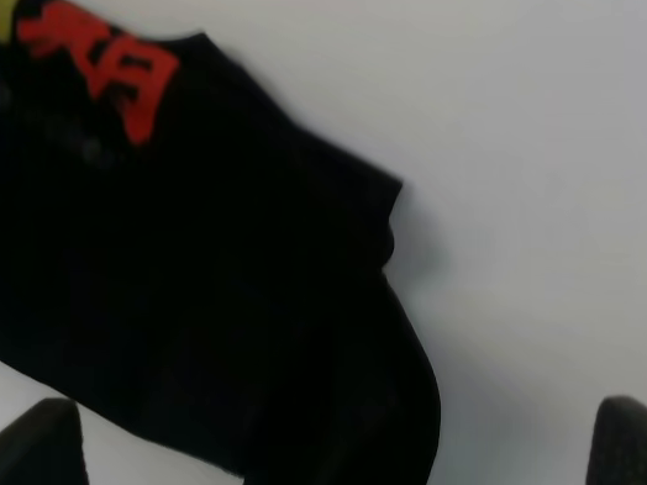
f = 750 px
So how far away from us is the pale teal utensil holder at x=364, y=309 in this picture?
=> Not in view.
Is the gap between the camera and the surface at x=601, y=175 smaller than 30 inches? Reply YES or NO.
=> YES.
